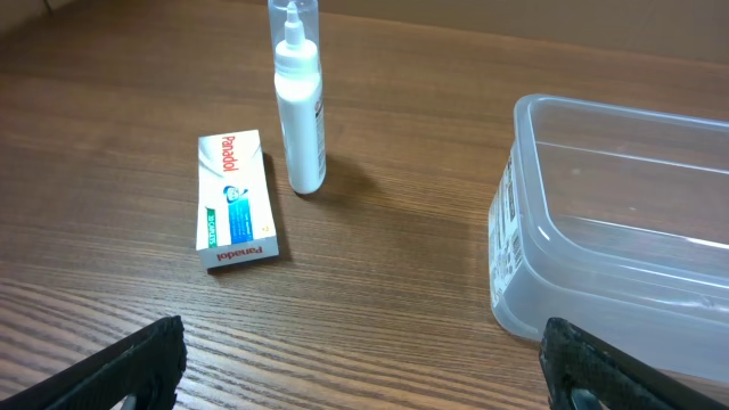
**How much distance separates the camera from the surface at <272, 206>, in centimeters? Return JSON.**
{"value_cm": 29.2}

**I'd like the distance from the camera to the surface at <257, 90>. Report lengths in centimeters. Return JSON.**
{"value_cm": 40.4}

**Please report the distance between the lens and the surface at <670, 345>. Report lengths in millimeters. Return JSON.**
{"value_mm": 194}

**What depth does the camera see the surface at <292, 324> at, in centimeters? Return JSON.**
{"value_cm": 22.9}

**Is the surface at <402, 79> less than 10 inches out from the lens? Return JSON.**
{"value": false}

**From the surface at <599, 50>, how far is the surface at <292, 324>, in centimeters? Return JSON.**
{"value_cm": 55.9}

